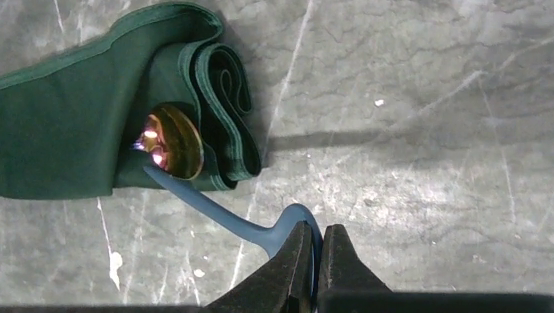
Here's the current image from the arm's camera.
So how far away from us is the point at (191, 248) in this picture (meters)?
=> About 0.293 m.
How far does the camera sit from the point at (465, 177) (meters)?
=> About 0.187 m.
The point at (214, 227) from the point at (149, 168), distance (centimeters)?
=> About 5.3 cm.
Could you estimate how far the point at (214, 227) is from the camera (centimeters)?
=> About 27.7 cm.
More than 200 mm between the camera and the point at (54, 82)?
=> Yes.
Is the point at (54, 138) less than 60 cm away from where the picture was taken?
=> Yes.
